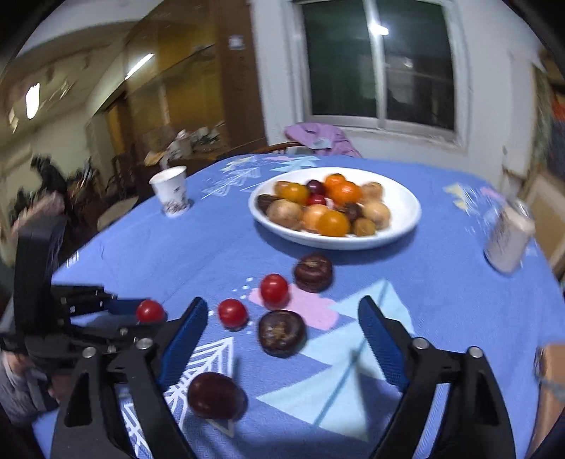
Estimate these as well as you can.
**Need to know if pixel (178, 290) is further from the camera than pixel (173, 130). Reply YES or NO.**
NO.

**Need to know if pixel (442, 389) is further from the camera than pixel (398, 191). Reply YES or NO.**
NO.

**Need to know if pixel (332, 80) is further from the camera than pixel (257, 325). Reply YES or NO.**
YES.

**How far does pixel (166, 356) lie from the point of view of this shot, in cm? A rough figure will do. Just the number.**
6

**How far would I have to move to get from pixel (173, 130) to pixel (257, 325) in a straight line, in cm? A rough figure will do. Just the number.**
173

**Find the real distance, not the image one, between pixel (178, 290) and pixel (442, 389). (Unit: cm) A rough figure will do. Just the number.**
28

